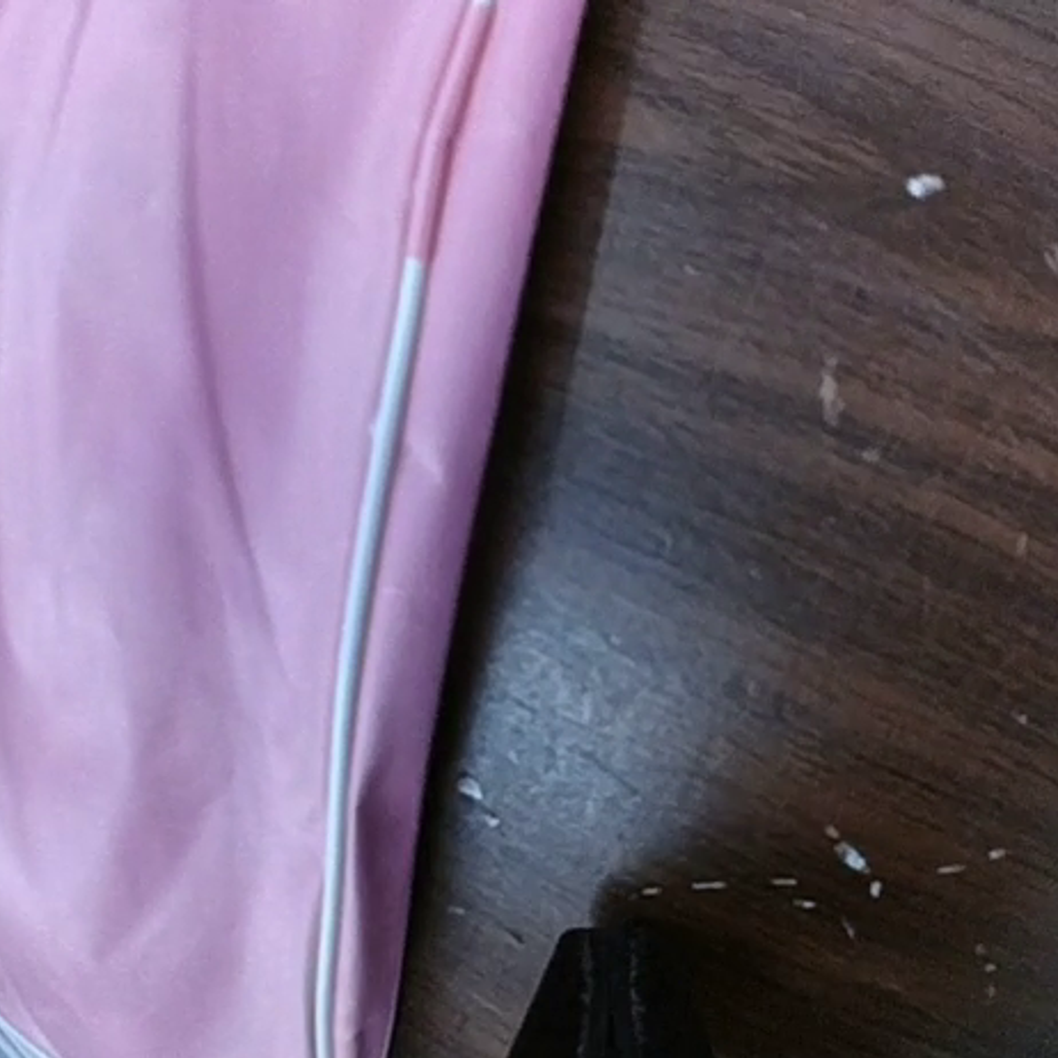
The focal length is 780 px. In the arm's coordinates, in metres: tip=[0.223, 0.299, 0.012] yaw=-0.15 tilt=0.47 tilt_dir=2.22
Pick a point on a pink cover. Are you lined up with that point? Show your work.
Pink cover: pixel (140, 218)
Spot straight below the gripper: (613, 955)
Gap right in the picture ~ -0.078 m
Gap up in the picture ~ 0.109 m
Picture right, in the arm's axes = (cos(yaw), sin(yaw)) = (cos(-0.15), sin(-0.15)) = (0.989, -0.149)
Picture up, in the arm's axes = (-sin(yaw), cos(yaw)) = (0.149, 0.989)
Move = gap right * picture right + gap up * picture up = -0.078 * (0.989, -0.149) + 0.109 * (0.149, 0.989) = (-0.061, 0.119) m
New position = tip + move = (0.223, 0.299) + (-0.061, 0.119) = (0.162, 0.418) m
Length of the move = sqrt((-0.061)**2 + 0.119**2) = 0.134 m
Lined up (within 0.02 m)? 0.134 >= 0.02, so no
